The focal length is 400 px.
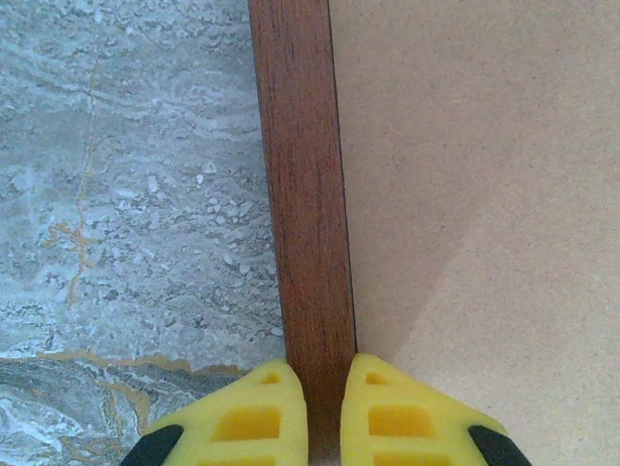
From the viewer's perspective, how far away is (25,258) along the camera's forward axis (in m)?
0.09

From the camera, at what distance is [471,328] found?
3.98 inches

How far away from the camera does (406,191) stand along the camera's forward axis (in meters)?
0.10

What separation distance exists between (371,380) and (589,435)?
78 mm

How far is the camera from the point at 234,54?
89mm

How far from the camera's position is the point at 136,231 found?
3.71 inches

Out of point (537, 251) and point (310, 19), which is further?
point (537, 251)

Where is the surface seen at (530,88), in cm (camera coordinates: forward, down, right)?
(9.4, -3.5, 5.3)

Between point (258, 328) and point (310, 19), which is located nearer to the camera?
point (310, 19)

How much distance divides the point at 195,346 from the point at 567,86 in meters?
0.11

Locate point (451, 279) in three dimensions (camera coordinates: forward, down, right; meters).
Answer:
(0.099, 0.012, 0.036)

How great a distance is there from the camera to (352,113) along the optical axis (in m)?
0.09

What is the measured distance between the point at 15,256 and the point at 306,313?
0.07 m

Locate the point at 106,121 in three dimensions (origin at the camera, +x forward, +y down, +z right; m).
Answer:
(0.090, -0.025, -0.046)

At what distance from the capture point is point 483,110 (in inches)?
3.70

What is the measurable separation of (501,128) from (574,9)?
0.105 ft

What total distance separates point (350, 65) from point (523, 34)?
42mm

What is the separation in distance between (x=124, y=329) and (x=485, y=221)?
93mm

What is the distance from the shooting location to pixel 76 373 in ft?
0.32

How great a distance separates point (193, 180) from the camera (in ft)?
0.30
